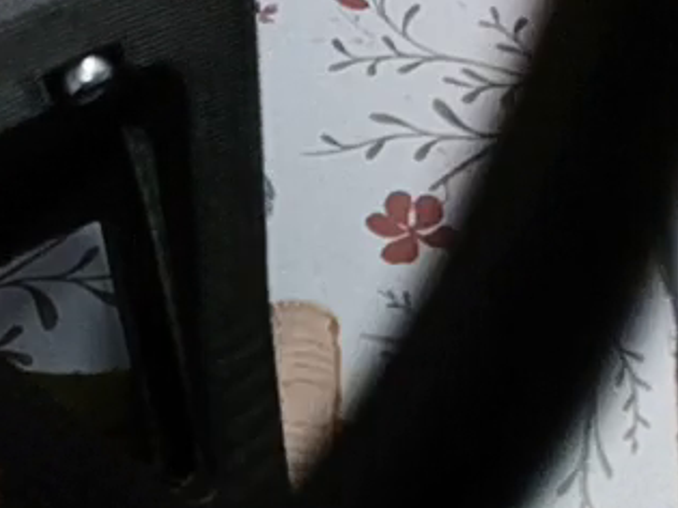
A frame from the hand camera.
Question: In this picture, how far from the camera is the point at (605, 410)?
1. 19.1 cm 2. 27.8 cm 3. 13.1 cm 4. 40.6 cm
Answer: 3

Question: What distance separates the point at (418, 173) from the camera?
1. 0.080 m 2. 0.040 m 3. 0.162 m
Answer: 3

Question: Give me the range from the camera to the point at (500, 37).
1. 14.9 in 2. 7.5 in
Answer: 2

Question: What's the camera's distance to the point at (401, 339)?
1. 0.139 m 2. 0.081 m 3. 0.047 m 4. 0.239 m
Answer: 1

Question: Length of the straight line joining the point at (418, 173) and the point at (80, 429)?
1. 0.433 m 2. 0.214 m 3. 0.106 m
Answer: 3

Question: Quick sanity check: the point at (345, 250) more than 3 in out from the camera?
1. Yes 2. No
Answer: 1

